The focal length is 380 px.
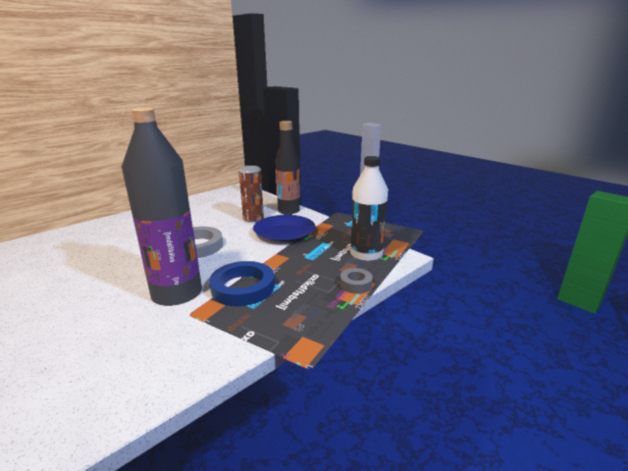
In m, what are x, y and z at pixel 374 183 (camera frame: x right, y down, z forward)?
(0.114, -0.099, 0.725)

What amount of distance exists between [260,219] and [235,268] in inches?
10.48

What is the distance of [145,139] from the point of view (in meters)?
0.550

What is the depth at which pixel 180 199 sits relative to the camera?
592 mm

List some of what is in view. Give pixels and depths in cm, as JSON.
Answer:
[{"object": "can", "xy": [251, 193], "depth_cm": 92.4}, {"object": "bottle", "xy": [161, 213], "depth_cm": 57.8}, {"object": "plate", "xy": [284, 227], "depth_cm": 92.7}]

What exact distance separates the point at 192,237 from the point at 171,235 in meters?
0.047

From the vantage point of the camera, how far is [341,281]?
68.6cm

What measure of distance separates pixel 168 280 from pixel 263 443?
98.6 cm

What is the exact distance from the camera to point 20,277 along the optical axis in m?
0.733

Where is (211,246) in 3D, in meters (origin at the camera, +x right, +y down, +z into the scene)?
(-0.214, 0.024, 0.805)

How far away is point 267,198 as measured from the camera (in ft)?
3.679

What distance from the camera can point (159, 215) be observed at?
0.578 metres

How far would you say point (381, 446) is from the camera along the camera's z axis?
1341 millimetres

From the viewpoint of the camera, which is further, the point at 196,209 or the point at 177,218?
the point at 196,209

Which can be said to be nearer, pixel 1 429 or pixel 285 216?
pixel 1 429

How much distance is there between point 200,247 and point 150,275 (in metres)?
0.171

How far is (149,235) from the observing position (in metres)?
0.591

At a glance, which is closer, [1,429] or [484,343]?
[1,429]
